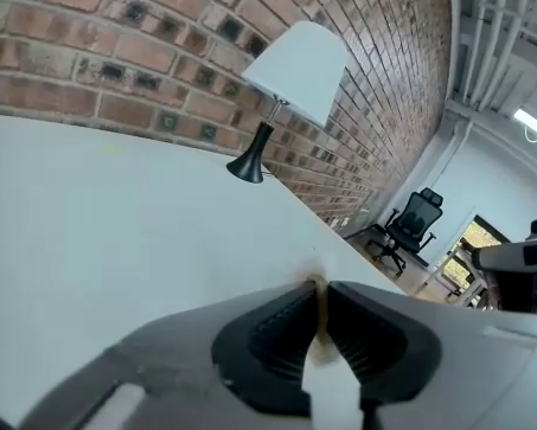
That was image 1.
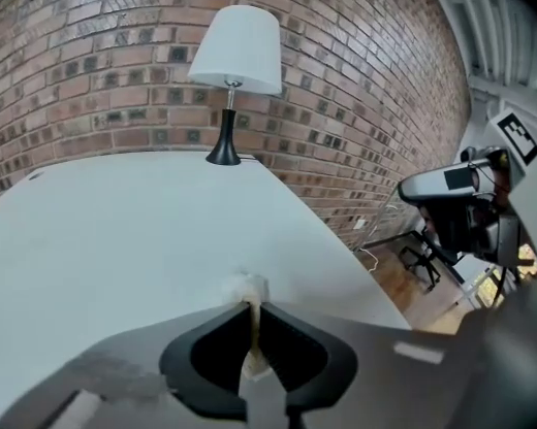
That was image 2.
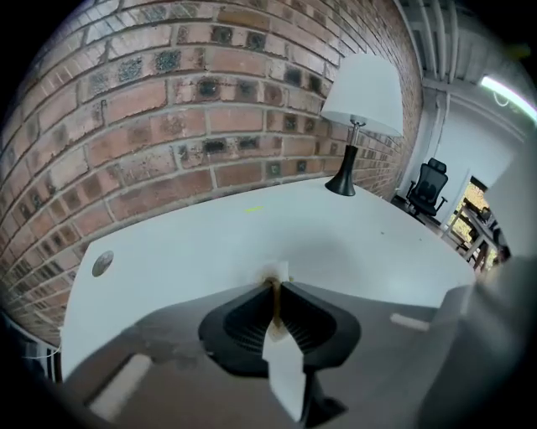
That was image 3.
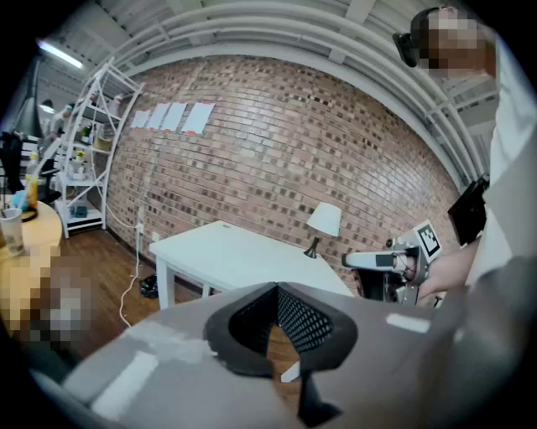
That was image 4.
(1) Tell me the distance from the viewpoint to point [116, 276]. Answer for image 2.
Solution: 94 mm.
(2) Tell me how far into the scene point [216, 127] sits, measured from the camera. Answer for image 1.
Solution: 437 mm.
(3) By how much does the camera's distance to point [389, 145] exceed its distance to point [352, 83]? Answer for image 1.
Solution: 589 mm.
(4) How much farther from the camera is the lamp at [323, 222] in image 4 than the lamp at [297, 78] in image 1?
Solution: 515 mm.
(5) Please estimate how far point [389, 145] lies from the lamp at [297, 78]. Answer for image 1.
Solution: 1286 mm.
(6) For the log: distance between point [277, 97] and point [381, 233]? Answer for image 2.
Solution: 1755 mm.
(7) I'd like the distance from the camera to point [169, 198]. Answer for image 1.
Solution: 258 mm.
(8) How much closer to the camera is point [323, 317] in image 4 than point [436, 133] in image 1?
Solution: 1944 mm.
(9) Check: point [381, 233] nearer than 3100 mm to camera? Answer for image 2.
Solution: Yes.
